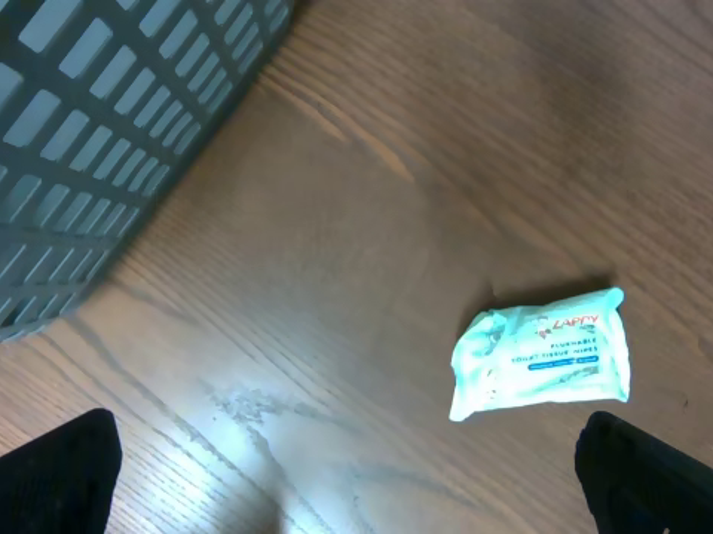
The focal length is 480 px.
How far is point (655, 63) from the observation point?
37.4 centimetres

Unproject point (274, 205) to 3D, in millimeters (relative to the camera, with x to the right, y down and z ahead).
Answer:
(-64, -48, 375)

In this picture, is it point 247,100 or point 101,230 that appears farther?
point 247,100

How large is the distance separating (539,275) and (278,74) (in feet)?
0.839

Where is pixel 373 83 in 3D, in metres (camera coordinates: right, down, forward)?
(0.013, -0.144, 0.378)

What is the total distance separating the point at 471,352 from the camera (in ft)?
1.145

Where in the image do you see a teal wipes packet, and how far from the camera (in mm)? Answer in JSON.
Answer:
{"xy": [542, 353], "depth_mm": 340}

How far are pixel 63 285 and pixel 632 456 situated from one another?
335 millimetres

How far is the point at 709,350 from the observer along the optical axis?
1.186 feet

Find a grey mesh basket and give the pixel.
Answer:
[15, 149]

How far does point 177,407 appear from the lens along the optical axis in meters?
0.369

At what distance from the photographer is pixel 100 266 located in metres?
0.344

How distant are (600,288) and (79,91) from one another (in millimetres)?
356

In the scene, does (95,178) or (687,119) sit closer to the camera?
(95,178)

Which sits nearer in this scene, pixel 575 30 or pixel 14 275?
pixel 14 275

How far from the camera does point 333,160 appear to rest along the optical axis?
376 mm

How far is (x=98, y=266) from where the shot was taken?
0.341 metres

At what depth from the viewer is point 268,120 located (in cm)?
37.8

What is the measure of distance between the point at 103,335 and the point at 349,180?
229 mm
